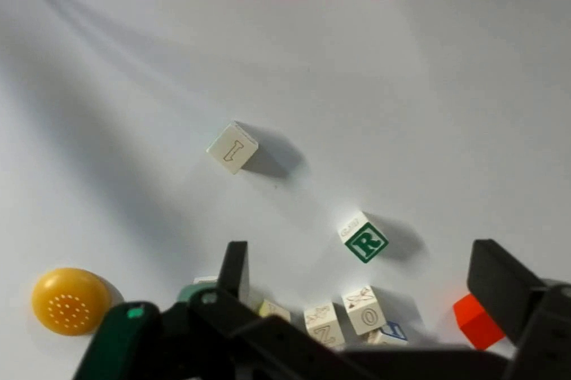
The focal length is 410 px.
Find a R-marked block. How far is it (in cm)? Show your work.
Location: (364, 238)
Edge pixels: (348, 221), (377, 254)
Apparent size = sqrt((377 - 348)^2 + (254 - 221)^2) = 44 px
Real size ≈ 3.9 cm
Depth = focal length * real size / apparent size = 410 * 3.9 / 44 = 36.3 cm
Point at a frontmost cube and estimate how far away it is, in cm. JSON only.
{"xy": [482, 331], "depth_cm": 40.2}
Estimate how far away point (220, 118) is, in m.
0.360
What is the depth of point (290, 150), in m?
0.372
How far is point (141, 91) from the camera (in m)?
0.350
